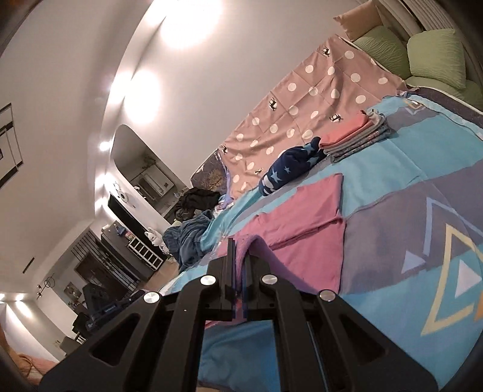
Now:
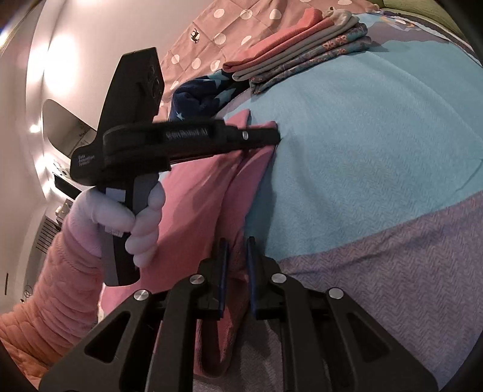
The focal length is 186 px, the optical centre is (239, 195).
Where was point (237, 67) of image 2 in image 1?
[326, 146]
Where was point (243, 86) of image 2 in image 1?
[323, 156]
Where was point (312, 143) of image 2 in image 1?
[362, 182]
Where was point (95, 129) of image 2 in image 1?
[168, 165]
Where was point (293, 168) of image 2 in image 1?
[356, 190]
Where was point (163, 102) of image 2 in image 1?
[242, 156]
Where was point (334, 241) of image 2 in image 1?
[369, 203]
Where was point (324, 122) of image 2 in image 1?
[366, 175]
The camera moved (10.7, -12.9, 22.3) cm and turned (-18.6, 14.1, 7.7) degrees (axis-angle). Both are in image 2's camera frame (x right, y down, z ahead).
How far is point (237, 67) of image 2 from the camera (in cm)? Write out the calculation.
In image 1: (326, 146)
Lens distortion: too large to triangulate
Estimated depth ≈ 22.6 cm
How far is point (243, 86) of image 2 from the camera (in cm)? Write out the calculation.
In image 1: (323, 156)
Lens distortion: too large to triangulate
Estimated depth ≈ 34.7 cm
